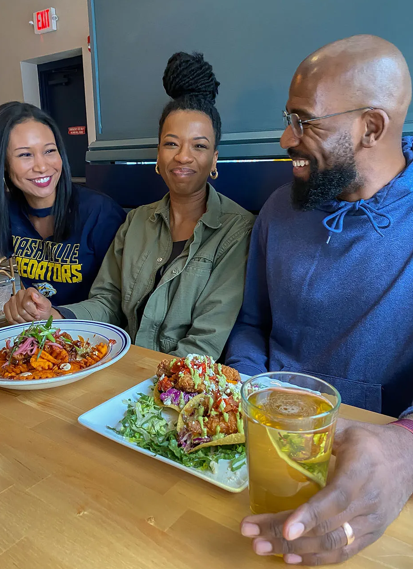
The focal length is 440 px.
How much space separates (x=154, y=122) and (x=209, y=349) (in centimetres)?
155

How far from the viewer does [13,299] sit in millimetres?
1320

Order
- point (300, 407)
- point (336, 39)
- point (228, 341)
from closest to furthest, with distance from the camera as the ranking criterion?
point (300, 407), point (228, 341), point (336, 39)

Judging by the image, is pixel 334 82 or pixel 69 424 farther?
pixel 334 82

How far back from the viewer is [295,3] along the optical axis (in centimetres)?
186

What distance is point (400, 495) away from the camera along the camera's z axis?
1.90ft

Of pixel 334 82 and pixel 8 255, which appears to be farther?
pixel 8 255

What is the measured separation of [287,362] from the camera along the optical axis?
132 centimetres

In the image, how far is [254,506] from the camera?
59 cm

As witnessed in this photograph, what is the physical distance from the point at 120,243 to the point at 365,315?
3.25 ft

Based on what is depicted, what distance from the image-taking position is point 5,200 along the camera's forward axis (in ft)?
6.42

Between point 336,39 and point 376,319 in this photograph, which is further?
point 336,39

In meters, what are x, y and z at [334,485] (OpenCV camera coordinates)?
(0.15, 0.24, 0.51)

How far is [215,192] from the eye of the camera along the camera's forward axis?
1.66 m

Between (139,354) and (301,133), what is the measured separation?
29.9 inches

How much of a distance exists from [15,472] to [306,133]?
107cm

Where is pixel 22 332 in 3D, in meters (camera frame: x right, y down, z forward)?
(-0.47, 0.12, 1.10)

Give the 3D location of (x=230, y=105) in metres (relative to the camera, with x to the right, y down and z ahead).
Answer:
(0.12, -0.86, 2.11)

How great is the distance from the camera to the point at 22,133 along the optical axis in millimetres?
1881

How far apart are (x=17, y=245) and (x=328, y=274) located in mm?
1441

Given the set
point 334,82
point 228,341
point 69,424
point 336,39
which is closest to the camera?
point 69,424

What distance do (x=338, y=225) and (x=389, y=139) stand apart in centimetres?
27

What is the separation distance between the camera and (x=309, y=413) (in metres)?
0.58
